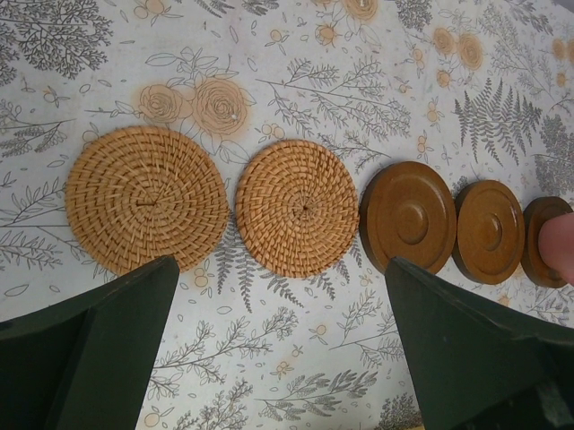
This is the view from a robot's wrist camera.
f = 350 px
the end wooden disc @ (543,210) distance from fingertips ... 391 millimetres
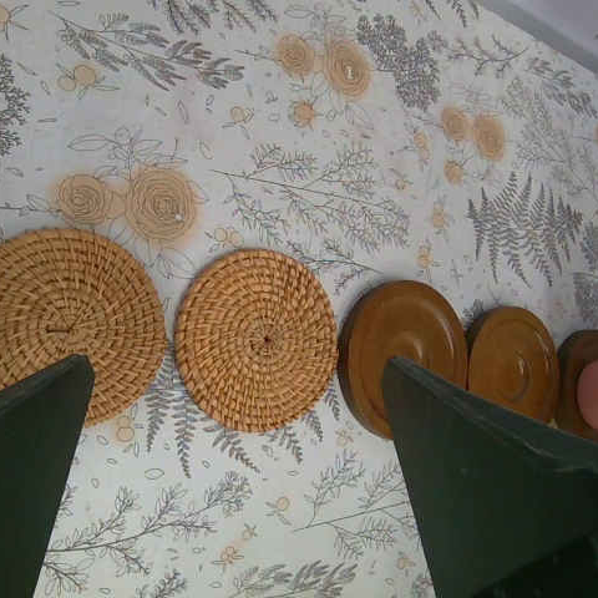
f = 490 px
the dark wooden coaster @ (513,370) distance from fingertips ... 317 millimetres
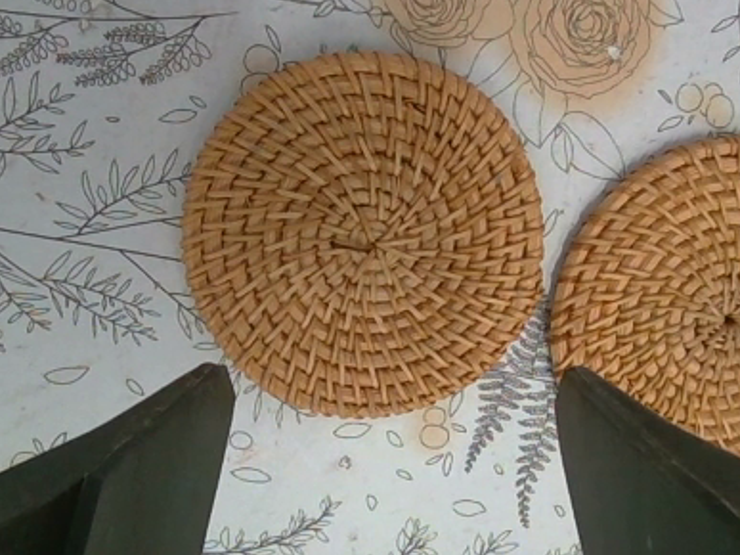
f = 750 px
the woven coaster @ (364,203) distance from fingertips ... 63 millimetres
